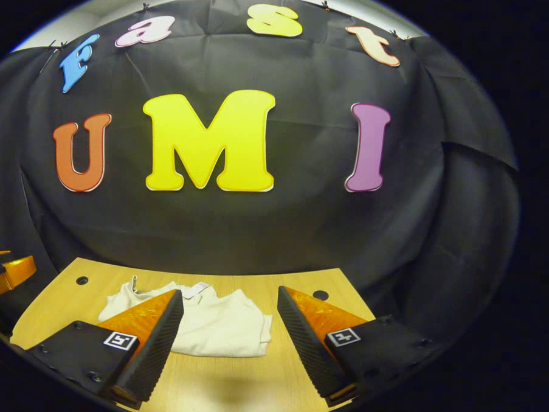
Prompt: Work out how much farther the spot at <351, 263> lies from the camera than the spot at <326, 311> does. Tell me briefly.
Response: Roughly 60.9 centimeters farther from the camera.

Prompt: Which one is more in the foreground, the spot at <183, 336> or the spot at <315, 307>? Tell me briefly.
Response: That would be the spot at <315, 307>.

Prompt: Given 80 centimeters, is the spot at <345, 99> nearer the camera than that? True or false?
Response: true

